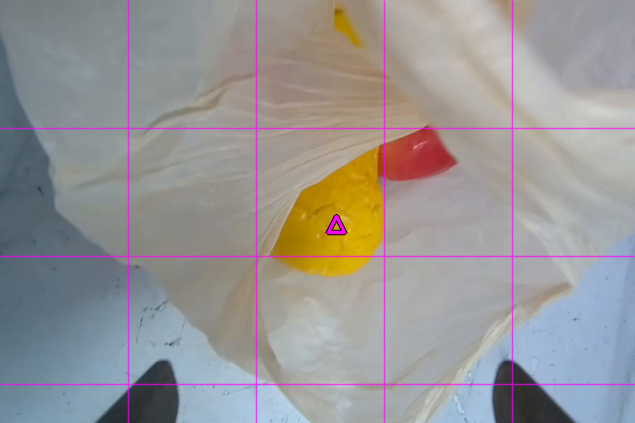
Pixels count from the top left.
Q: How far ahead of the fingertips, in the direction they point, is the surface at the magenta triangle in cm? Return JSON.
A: {"value_cm": 7.7}
